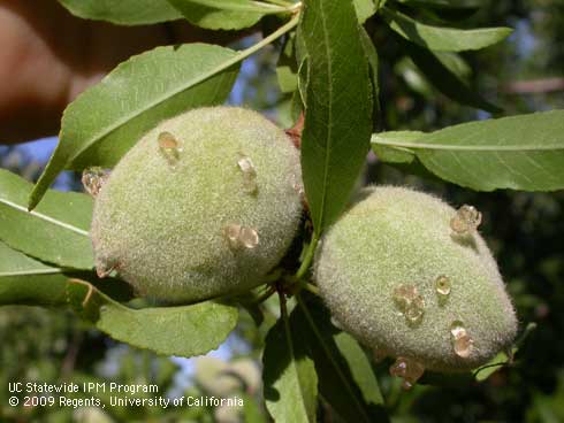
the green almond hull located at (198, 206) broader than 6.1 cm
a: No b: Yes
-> a: No
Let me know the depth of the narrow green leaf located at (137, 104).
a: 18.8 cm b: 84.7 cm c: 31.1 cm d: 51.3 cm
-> a: 18.8 cm
